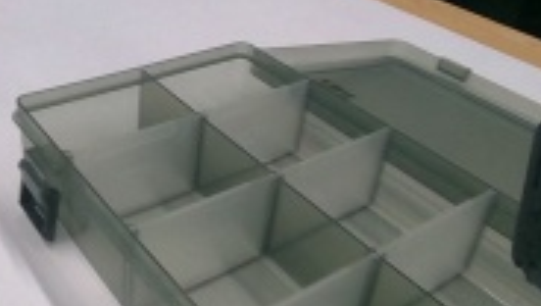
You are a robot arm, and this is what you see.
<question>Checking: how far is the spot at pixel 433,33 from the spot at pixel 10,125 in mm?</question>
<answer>320 millimeters.</answer>
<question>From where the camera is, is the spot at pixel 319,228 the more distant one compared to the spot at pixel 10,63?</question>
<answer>No.</answer>
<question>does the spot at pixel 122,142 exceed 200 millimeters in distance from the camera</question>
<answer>Yes.</answer>
